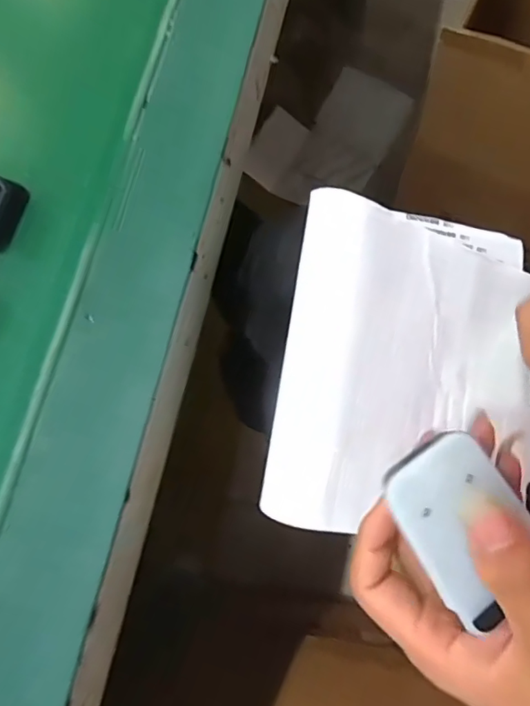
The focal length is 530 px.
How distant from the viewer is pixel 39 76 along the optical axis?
1.218 m

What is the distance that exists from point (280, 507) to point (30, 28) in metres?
1.267

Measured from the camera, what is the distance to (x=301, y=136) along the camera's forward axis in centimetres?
106.9

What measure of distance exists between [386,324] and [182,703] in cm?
49.2

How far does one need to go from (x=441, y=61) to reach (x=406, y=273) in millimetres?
370

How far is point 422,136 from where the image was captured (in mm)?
617

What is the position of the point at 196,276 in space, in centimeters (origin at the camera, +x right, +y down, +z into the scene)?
(-3.7, -4.7, 31.1)

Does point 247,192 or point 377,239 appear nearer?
point 377,239

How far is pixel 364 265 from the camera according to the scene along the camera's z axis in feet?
0.903

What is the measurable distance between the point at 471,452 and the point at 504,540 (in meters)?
0.032

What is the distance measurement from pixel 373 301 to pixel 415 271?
3.1cm

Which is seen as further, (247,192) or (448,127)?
(247,192)

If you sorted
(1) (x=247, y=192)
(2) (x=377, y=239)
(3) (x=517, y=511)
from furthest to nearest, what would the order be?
(1) (x=247, y=192) > (2) (x=377, y=239) > (3) (x=517, y=511)

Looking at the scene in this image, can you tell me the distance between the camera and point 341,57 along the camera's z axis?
41.02 inches

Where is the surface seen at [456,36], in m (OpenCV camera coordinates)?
(0.193, -0.317, 0.477)

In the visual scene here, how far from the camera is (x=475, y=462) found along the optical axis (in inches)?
7.74

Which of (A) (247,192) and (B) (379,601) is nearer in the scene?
(B) (379,601)

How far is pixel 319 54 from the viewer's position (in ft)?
3.387

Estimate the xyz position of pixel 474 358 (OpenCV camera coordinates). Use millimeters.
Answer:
(125, 2, 295)

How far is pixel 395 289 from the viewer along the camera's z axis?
0.280m

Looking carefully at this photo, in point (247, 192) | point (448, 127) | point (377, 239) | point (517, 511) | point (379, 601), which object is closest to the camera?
point (517, 511)

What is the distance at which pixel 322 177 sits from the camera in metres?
1.056

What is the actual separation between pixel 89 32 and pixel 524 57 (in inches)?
41.11
